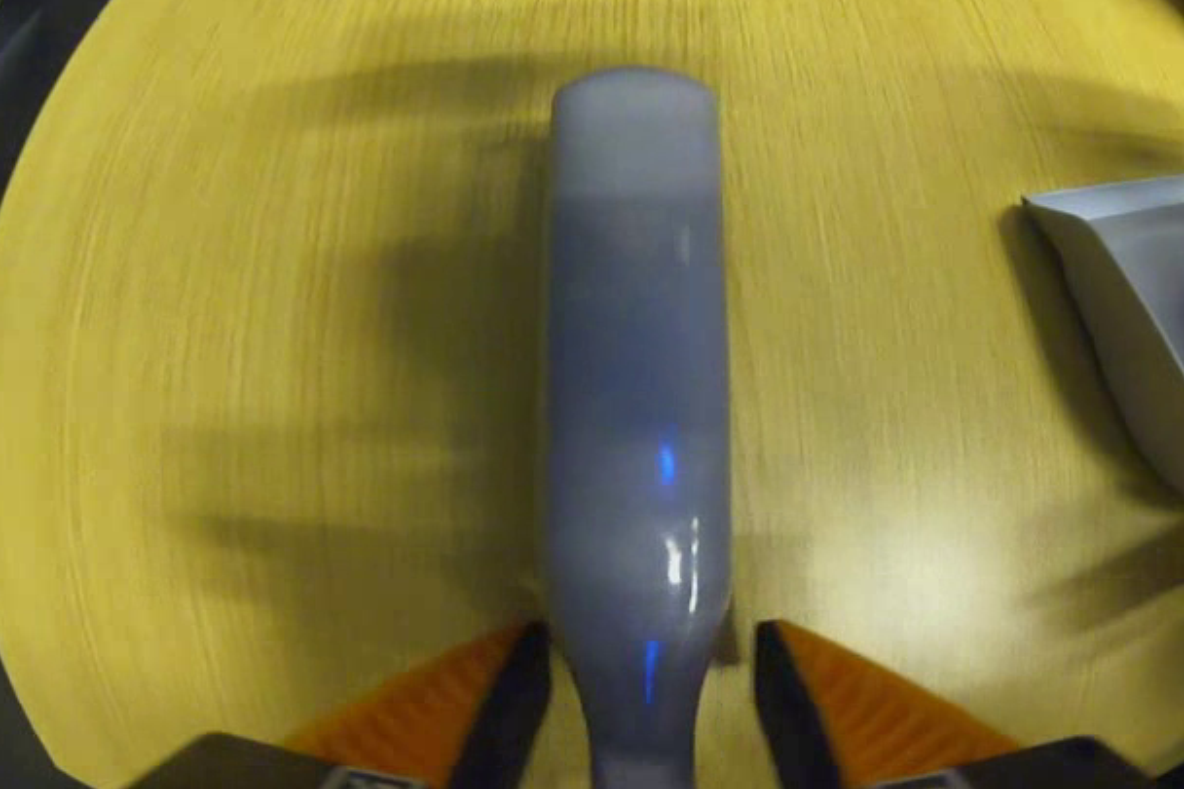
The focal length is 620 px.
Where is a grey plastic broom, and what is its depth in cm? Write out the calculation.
Position in the image: (633, 365)
Opposite edges: (544, 552), (729, 552)
Apparent span = 729 − 544 = 185 px
Real span ≈ 3.5 cm
Distance = focal length × real span / apparent span = 620 × 3.5 / 185 = 11.7 cm
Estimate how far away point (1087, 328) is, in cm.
16.7
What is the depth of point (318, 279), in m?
0.161
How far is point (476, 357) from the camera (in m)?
0.159
